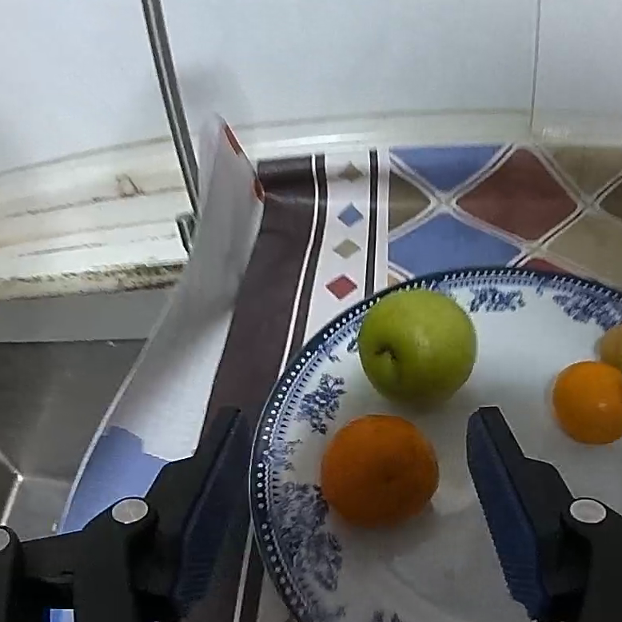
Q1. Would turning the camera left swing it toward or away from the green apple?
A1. away from

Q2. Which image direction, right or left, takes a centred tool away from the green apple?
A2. left

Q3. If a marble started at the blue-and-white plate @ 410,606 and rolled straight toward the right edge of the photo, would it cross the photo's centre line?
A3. no

